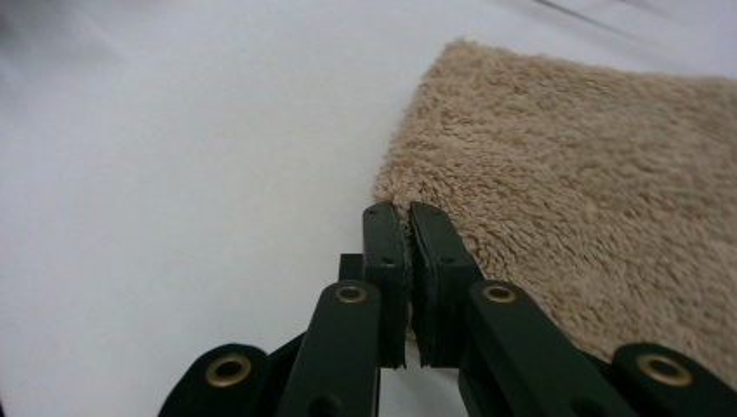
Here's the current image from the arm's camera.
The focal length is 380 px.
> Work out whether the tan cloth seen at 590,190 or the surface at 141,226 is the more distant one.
The surface at 141,226 is deeper.
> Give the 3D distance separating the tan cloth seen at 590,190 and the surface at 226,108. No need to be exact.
I get 7 inches.
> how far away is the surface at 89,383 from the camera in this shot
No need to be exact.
Looks like 5 inches.
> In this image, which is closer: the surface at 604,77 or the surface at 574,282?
It looks like the surface at 574,282 is nearer.
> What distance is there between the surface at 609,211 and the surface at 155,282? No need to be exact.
My estimate is 7 inches.
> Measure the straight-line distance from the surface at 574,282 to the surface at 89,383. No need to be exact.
About 7 inches.
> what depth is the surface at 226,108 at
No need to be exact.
Estimated at 8 inches.
